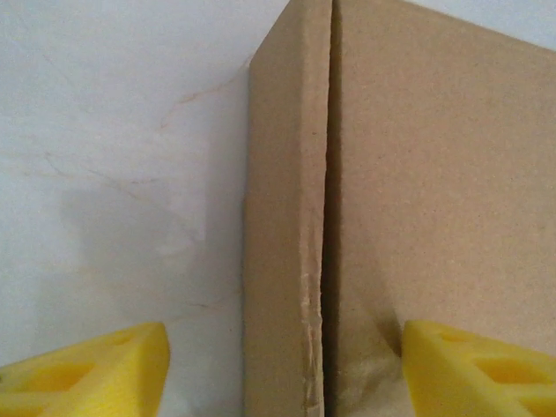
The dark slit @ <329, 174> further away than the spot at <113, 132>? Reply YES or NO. NO.
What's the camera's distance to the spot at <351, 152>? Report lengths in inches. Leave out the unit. 3.6
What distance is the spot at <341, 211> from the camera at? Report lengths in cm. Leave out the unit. 8.9
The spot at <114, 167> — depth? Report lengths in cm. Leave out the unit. 11.2
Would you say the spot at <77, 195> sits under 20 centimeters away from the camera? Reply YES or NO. YES.
